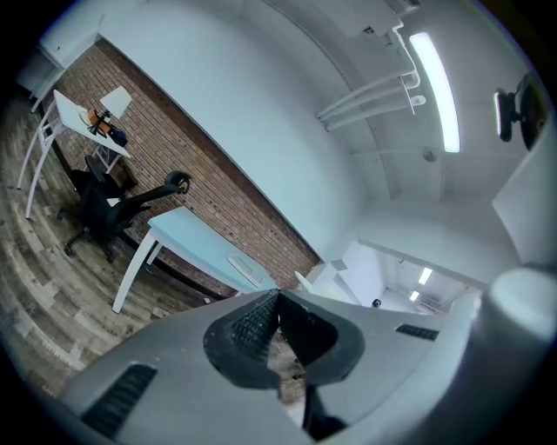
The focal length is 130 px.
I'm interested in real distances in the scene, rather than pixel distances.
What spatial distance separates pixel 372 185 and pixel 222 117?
278.0 centimetres

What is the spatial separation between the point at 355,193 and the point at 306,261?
5.211ft

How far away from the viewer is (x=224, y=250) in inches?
43.25

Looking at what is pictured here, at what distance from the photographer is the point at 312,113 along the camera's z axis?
5.033 ft

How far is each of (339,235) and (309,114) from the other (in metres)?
2.056

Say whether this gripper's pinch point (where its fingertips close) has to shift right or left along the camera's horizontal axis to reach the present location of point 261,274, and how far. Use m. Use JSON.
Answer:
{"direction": "left", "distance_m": 0.193}

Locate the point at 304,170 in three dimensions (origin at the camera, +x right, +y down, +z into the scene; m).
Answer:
(0.338, -0.698, 1.659)

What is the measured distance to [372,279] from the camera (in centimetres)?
372.5

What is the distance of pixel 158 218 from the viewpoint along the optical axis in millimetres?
578

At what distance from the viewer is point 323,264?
2.250 meters

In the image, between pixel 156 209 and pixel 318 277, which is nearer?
pixel 156 209

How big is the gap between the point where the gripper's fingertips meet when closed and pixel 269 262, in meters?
1.823

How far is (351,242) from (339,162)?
4.655 ft

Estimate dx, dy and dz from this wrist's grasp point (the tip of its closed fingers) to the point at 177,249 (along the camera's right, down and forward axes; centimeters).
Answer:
(-53.9, 8.4, 47.9)

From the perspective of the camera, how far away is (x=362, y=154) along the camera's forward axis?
6.190ft

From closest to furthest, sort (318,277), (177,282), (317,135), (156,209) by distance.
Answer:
(156,209), (177,282), (317,135), (318,277)

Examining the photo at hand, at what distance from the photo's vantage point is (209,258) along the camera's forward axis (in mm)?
731

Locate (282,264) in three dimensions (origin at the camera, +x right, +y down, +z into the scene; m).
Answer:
(0.057, 0.642, 1.969)

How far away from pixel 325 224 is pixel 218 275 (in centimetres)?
176.7

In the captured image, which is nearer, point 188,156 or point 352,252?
point 188,156

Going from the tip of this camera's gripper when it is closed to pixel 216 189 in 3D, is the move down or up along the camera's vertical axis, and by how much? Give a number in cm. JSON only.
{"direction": "up", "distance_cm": 43.0}

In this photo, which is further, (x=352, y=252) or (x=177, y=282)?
(x=352, y=252)

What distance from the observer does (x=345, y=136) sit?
6.185ft

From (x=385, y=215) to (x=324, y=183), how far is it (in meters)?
1.450

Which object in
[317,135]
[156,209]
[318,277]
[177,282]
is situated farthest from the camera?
[318,277]

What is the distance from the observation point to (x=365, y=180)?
2.331 metres

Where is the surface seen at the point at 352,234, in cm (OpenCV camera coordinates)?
(138.5, 21.0, 229.2)
